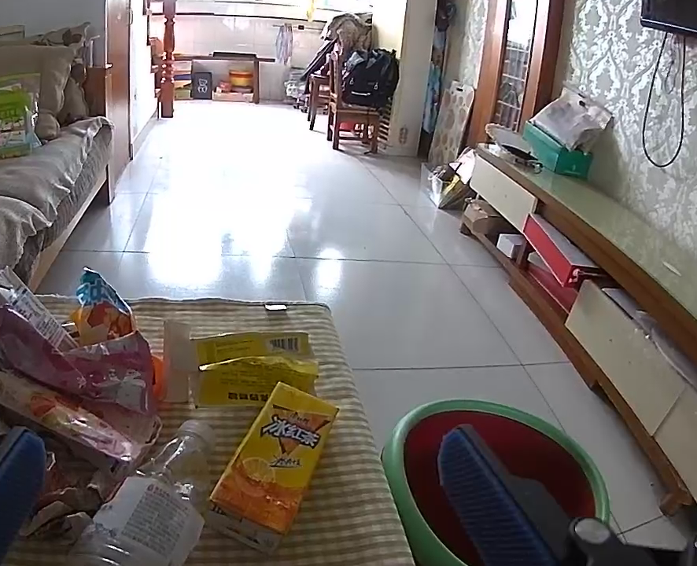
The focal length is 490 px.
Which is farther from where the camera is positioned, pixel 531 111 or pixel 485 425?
pixel 531 111

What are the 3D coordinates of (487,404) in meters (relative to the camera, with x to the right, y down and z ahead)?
(0.161, 0.134, 0.523)

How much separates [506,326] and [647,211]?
70.6 centimetres

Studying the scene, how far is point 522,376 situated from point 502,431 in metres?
0.84

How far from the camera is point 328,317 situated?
57.6 centimetres

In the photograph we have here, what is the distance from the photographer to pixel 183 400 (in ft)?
1.35

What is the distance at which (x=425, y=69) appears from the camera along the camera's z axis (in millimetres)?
2969

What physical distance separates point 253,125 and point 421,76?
130.7 centimetres

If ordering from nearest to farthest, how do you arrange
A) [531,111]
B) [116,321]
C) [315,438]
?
1. [315,438]
2. [116,321]
3. [531,111]

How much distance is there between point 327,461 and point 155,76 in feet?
11.35

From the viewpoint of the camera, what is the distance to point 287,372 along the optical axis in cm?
42.8

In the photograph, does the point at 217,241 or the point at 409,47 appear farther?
the point at 409,47

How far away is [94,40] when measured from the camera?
1572mm

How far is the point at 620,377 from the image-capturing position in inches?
45.92

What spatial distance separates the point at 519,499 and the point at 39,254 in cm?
119.3

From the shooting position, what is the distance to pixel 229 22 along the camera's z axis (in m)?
4.00

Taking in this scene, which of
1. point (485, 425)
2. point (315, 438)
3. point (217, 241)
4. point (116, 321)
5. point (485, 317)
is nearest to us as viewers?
point (315, 438)

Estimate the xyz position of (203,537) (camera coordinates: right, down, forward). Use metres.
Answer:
(-0.096, 0.182, 0.300)

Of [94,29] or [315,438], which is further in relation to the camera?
[94,29]

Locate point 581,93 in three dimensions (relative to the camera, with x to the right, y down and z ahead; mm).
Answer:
(1042, -795, 1805)

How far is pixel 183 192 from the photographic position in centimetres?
209.1

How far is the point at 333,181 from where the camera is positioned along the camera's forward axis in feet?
8.18

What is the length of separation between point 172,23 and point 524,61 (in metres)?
2.57
